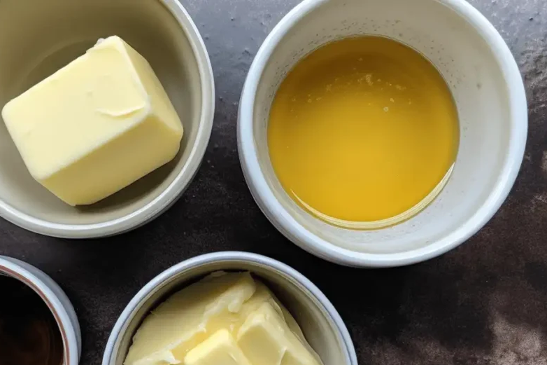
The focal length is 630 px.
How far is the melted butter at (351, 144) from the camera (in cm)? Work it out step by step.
Edges: (267, 132), (459, 132)
Actual span ≈ 8.6 cm
Span in the image = 459 − 267 = 192 px
Distance = focal length × actual span / span in the image = 630 × 8.6 / 192 = 28.2 cm
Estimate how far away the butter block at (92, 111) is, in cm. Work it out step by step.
Edges: (26, 168), (163, 87)
Actual span ≈ 6.1 cm
Span in the image = √((163 − 26)² + (168 − 87)²) = 159 px
Distance = focal length × actual span / span in the image = 630 × 6.1 / 159 = 24.2 cm
